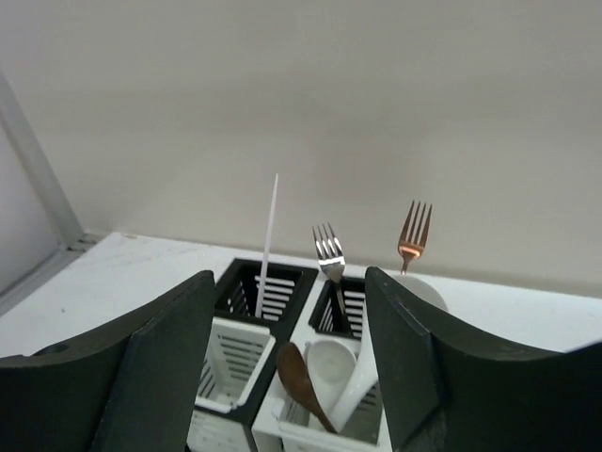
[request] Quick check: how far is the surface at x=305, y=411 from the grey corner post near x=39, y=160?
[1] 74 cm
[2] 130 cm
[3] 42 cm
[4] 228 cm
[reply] [1]
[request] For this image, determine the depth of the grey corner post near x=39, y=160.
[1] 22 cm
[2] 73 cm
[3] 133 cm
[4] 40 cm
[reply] [2]
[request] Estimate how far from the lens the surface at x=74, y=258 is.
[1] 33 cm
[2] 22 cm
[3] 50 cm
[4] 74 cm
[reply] [4]
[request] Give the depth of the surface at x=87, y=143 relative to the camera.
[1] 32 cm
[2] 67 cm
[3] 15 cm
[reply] [2]
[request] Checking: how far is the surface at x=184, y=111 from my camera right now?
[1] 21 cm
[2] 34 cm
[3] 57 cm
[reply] [3]
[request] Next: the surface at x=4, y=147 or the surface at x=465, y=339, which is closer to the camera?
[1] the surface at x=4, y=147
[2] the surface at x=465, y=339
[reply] [2]
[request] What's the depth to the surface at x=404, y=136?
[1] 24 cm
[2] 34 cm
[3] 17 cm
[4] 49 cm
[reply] [4]
